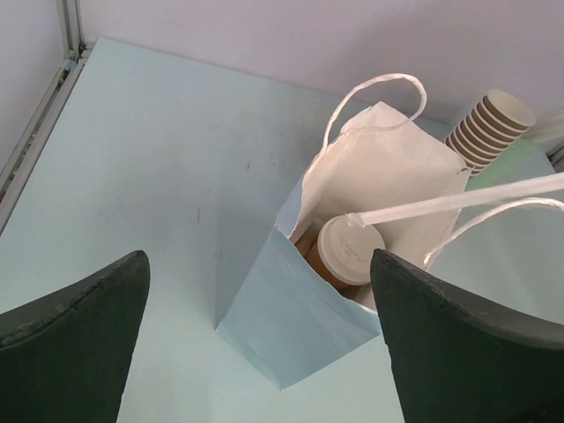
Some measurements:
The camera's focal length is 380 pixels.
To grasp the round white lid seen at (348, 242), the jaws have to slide right.
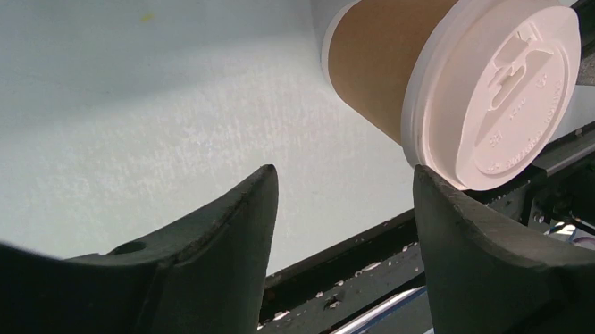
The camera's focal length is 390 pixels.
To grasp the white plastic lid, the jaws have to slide right.
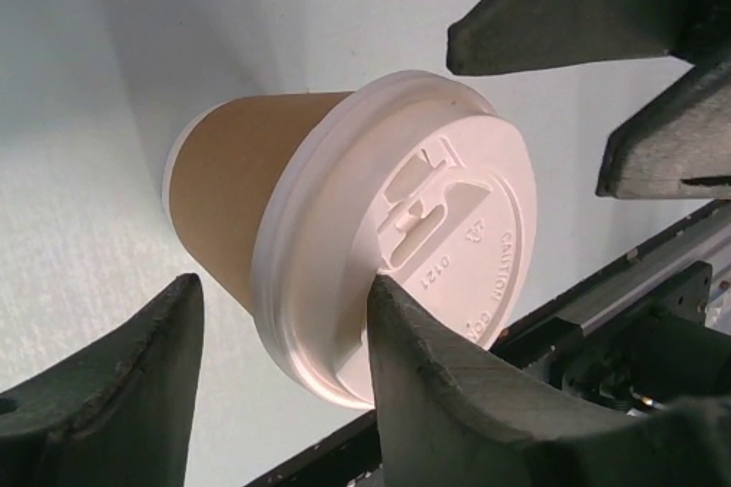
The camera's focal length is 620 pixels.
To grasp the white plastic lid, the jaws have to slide right.
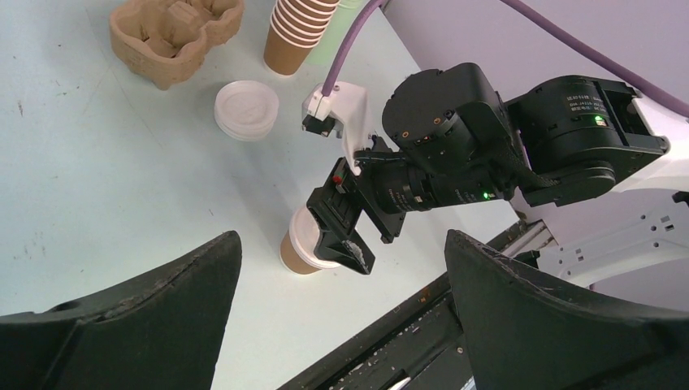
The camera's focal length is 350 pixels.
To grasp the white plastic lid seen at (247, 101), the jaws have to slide left.
